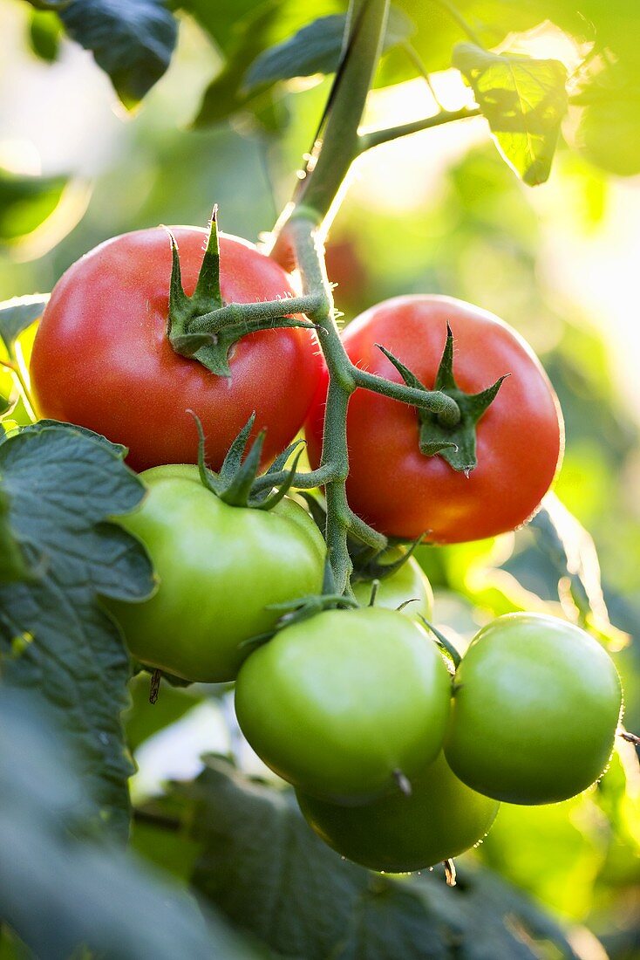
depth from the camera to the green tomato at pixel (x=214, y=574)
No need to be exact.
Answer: 34 centimeters
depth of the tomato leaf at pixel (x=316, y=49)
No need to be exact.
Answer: 50 centimeters
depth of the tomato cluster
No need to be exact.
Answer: 34 centimeters
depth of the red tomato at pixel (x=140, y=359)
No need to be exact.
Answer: 38 centimeters
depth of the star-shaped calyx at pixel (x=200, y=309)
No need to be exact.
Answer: 38 centimeters
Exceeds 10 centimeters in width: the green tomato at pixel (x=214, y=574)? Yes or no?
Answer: no
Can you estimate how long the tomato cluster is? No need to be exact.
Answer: 17 centimeters
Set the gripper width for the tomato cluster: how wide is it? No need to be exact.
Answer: 12 centimeters
